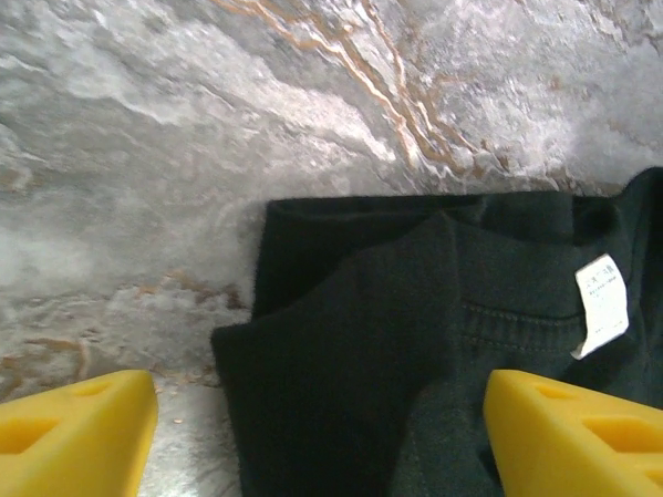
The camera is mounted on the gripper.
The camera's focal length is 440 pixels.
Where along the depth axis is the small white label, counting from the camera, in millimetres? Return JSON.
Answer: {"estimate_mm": 131}
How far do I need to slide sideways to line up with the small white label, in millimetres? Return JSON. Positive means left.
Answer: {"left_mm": -86}
